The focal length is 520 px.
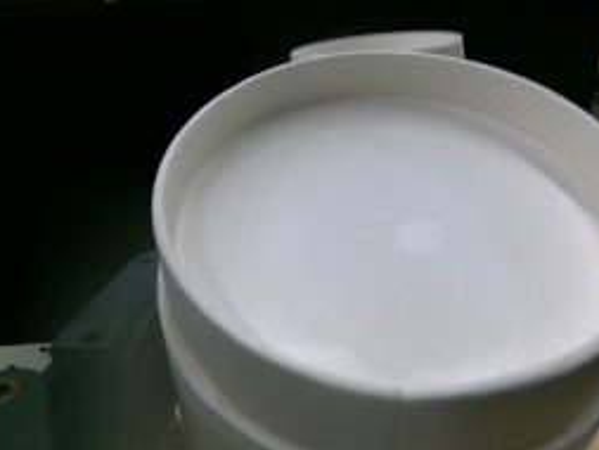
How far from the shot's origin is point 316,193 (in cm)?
8.3

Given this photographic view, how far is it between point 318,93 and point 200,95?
1230 millimetres

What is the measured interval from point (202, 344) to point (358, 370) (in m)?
0.019

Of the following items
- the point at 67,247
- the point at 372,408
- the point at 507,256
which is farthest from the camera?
the point at 67,247

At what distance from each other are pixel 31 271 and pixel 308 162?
1.347 metres

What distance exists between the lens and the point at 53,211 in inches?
48.52

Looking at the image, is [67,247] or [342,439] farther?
[67,247]

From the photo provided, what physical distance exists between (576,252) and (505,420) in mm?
31

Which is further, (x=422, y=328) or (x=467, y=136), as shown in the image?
(x=467, y=136)

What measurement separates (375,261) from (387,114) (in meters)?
0.032

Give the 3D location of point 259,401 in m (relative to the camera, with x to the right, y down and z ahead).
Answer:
(-0.004, 0.020, 0.058)

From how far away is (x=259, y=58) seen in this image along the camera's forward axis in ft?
4.232

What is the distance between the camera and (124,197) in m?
1.284

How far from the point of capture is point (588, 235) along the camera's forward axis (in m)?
0.074

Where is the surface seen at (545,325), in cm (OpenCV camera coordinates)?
(3.2, 1.3, 6.6)

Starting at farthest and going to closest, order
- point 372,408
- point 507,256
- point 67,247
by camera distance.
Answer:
1. point 67,247
2. point 507,256
3. point 372,408

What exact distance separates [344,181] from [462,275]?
25 millimetres

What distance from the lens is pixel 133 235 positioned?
52.31 inches

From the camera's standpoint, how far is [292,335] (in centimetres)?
6.7

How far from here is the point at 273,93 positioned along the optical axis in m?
0.091

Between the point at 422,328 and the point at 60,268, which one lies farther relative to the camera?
the point at 60,268

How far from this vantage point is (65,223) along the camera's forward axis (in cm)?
125.2

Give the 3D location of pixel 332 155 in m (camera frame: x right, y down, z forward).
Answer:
(0.006, -0.012, 0.088)
